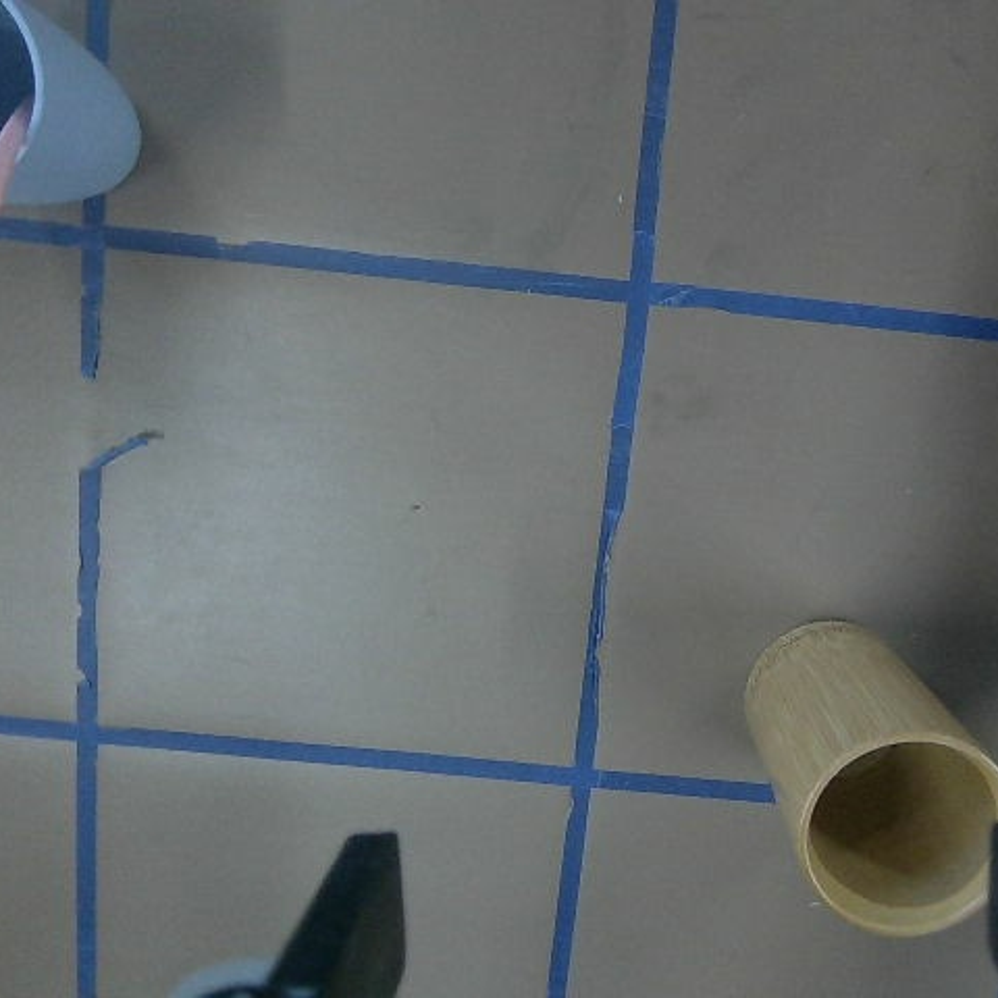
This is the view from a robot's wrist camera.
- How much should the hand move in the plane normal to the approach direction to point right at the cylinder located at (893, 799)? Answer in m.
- 0.111 m right, then 0.107 m down
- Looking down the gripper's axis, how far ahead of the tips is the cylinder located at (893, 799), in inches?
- 10.4 in
